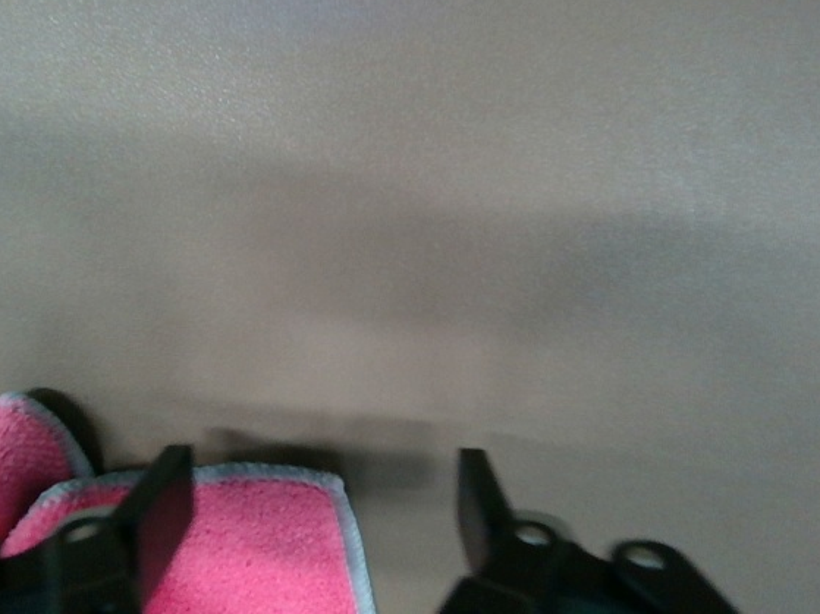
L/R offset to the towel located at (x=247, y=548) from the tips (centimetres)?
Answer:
left by 2.5
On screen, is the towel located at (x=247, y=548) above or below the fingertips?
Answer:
below
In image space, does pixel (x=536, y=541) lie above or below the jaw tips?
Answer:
below
